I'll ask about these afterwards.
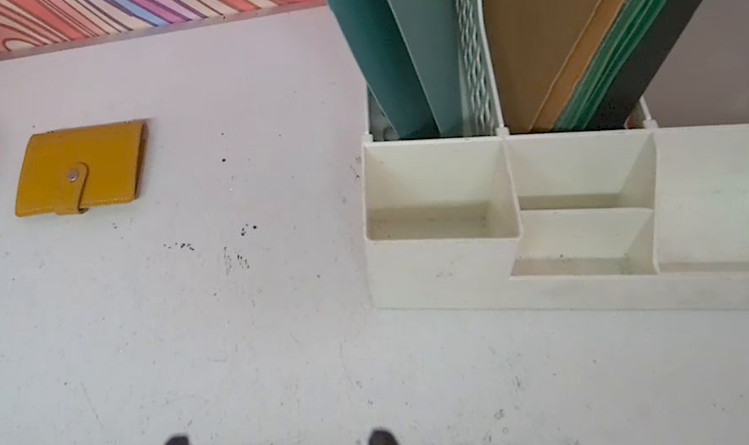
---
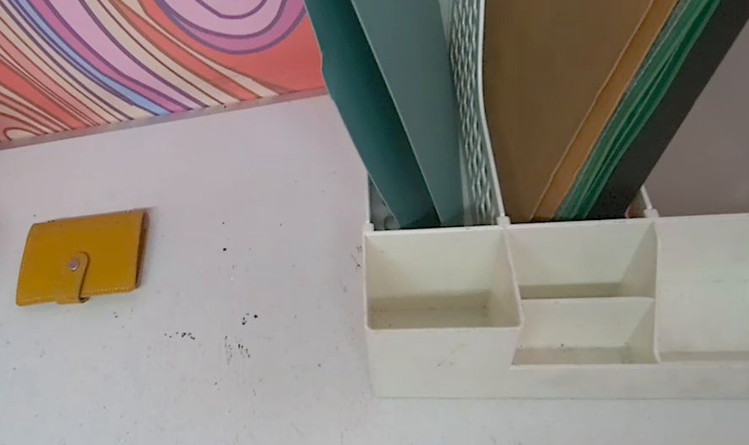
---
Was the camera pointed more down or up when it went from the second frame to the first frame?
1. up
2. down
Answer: 2
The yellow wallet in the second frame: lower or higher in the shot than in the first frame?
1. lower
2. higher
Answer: 1
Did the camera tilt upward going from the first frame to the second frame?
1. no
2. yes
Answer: 2
